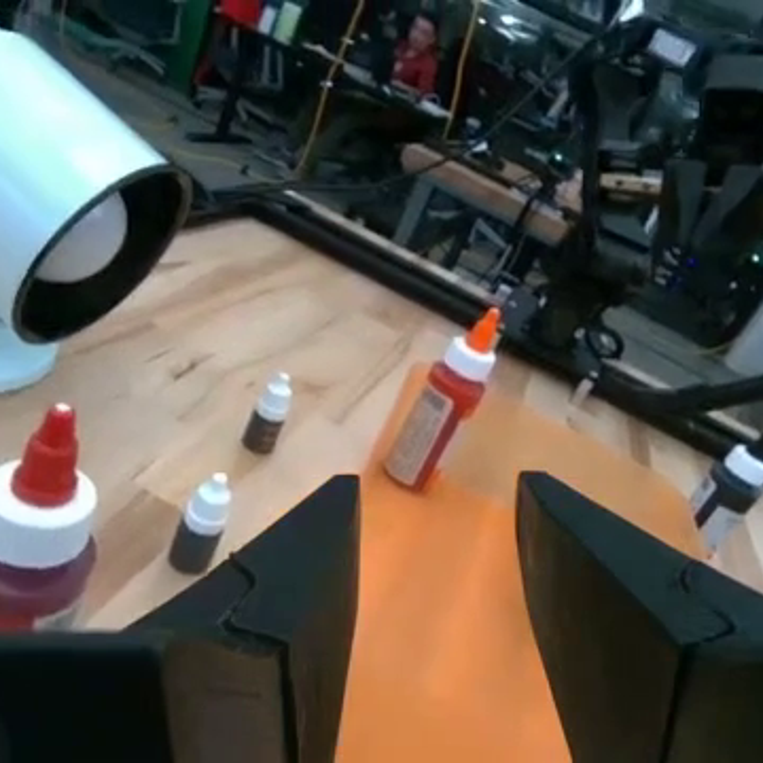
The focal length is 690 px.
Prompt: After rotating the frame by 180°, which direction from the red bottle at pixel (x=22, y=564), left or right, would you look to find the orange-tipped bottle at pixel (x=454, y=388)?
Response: left

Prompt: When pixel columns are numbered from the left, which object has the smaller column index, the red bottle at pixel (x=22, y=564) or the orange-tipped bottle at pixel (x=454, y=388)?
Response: the red bottle

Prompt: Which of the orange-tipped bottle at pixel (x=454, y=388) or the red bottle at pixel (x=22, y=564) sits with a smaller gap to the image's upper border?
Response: the orange-tipped bottle

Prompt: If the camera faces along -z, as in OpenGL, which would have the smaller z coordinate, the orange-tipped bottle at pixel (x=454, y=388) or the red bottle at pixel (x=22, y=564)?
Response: the orange-tipped bottle

